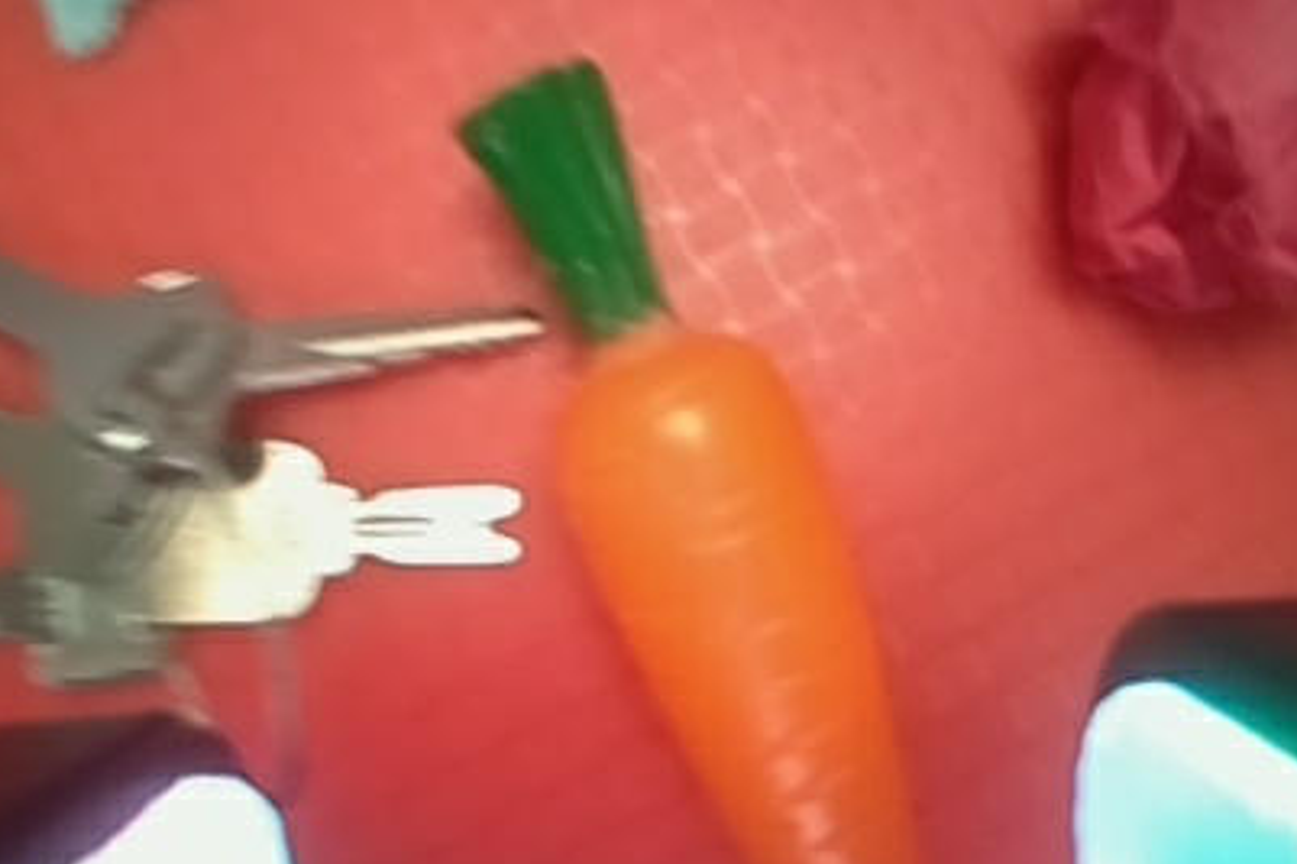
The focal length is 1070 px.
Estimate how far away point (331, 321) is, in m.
0.132
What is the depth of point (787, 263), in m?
0.138
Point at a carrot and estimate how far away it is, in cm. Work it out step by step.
Location: (745, 629)
Edges: (618, 631), (846, 539)
Span in the image = √((846 - 618)² + (631 - 539)²) = 246 px
True span ≈ 2.7 cm
Depth = focal length · true span / span in the image = 1070 · 2.7 / 246 = 11.7 cm
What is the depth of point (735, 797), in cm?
11.5
